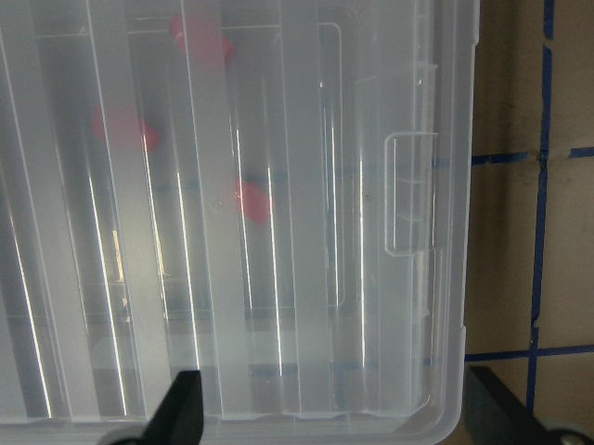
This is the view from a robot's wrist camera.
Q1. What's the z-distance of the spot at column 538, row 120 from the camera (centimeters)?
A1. 46.5 centimeters.

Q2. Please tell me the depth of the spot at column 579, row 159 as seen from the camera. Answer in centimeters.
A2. 47.4 centimeters.

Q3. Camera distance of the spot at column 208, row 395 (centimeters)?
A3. 32.6 centimeters.

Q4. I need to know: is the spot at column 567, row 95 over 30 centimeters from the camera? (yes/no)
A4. Yes.

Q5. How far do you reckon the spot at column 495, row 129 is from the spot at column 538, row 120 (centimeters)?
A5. 4.8 centimeters.

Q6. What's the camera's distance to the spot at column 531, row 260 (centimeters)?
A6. 49.9 centimeters.

